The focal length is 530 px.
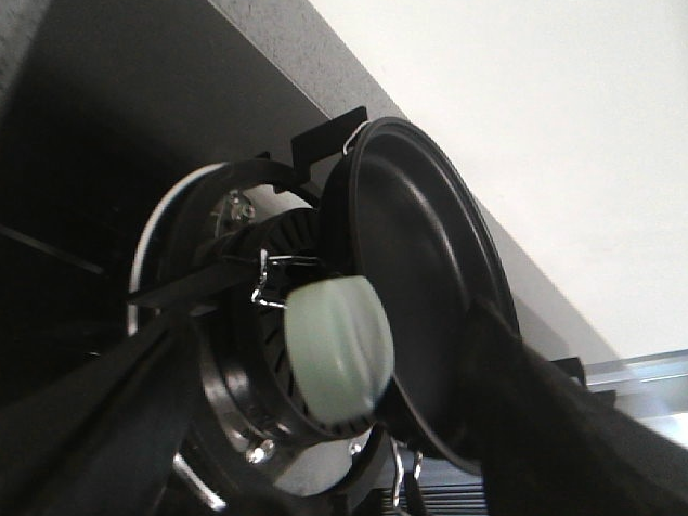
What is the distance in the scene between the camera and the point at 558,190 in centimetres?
61.7

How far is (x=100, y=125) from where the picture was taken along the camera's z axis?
0.221 meters

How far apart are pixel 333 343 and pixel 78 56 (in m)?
0.182

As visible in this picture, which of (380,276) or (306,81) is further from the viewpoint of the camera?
(306,81)

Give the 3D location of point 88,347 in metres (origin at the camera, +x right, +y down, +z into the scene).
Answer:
(-0.091, 0.032, 0.192)

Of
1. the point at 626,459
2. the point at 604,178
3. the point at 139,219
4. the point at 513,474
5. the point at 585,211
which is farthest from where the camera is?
the point at 585,211

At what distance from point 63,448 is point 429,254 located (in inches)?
10.12

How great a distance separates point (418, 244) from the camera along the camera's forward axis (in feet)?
0.994

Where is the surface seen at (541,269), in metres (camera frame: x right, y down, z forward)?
(0.292, 0.016, 0.792)

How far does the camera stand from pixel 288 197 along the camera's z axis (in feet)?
1.014

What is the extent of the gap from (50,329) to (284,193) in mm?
150

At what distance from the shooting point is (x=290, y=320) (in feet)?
0.396

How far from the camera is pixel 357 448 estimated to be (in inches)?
10.96

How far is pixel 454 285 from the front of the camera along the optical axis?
12.43 inches

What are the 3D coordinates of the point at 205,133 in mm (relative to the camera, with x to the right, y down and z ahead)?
(-72, -65, 274)

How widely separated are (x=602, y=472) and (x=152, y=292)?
0.150 meters

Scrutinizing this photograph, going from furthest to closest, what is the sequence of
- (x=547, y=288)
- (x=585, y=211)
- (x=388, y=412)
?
(x=547, y=288) → (x=585, y=211) → (x=388, y=412)

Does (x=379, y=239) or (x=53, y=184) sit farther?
(x=379, y=239)

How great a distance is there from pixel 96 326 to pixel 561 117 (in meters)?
0.464

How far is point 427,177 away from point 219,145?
11.6cm

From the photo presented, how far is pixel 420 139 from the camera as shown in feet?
0.937

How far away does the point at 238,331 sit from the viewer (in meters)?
0.212

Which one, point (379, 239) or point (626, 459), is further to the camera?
point (379, 239)
